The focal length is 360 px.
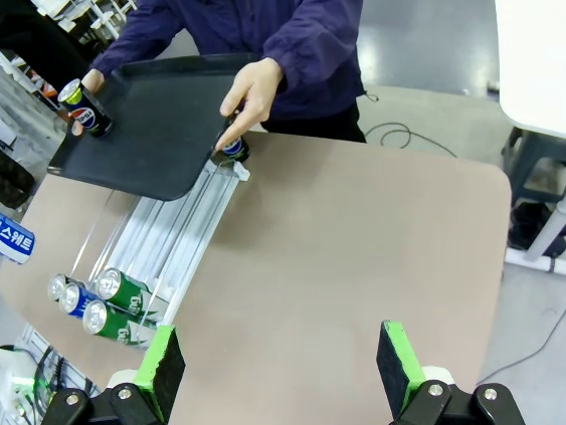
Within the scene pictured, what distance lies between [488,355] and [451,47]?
5.758ft

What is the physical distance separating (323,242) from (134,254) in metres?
0.376

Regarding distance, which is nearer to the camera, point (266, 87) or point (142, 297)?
point (266, 87)

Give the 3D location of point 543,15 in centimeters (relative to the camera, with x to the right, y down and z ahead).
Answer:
(68.6, -52.4, 68.6)

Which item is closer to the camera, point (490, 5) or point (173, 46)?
point (490, 5)

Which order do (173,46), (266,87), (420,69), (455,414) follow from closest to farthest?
1. (455,414)
2. (266,87)
3. (420,69)
4. (173,46)

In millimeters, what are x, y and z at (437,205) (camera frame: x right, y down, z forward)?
(246, -11, 547)

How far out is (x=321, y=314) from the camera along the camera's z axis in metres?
0.526

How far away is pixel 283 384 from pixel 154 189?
1.112ft

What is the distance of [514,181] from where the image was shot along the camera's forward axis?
4.008ft

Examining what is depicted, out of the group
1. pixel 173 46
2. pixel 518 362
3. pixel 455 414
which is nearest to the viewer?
pixel 455 414

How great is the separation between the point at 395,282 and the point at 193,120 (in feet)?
1.308

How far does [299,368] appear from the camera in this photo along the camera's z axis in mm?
497

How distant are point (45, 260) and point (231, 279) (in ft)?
1.811

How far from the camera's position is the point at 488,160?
4.991 ft

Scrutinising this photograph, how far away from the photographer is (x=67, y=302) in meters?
0.507

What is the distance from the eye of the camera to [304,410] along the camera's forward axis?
46.5 cm

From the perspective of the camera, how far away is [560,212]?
2.885 ft

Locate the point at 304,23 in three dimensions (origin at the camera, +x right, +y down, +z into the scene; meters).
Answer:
(0.032, -0.291, 0.510)

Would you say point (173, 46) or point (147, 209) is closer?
point (147, 209)

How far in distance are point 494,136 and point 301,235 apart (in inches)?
57.59

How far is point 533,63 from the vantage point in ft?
2.055

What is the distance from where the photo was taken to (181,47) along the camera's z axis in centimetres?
285.0
